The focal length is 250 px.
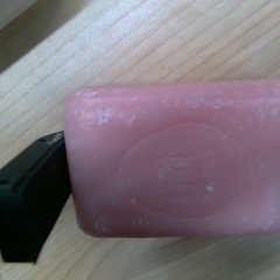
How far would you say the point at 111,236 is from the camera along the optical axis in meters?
0.078

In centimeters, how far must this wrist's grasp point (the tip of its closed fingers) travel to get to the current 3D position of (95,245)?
5.8

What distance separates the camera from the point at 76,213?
78mm

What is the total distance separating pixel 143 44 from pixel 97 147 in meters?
0.049

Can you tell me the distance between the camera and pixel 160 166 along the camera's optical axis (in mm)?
69

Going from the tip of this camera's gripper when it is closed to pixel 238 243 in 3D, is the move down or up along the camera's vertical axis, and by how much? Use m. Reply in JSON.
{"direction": "down", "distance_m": 0.040}

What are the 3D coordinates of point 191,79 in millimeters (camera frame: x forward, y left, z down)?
(98, -20, -24)

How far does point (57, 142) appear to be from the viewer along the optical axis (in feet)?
0.265

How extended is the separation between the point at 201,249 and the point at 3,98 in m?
0.109

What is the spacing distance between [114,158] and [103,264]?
0.258 feet

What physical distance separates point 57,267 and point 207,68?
0.384 ft

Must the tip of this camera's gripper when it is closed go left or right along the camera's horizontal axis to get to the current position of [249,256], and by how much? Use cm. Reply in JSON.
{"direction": "right", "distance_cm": 3.5}

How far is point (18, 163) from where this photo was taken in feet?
0.231

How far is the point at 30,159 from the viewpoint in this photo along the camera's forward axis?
0.238 ft

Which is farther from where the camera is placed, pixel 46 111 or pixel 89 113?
pixel 46 111

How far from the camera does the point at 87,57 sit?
0.327 feet

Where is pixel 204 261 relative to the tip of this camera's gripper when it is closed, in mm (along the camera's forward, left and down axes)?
(6, -15, 51)

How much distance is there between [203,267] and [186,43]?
10.2cm

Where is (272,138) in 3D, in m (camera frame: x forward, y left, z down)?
(0.066, -0.036, 0.000)

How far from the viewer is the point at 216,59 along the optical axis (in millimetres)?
95

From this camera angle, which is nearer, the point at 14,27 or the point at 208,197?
the point at 208,197

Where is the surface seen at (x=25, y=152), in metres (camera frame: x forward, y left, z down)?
(0.077, 0.034, 0.004)

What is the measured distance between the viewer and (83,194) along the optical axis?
7.4 cm

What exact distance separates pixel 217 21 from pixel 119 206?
7.4 centimetres

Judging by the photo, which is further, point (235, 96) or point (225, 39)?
point (225, 39)
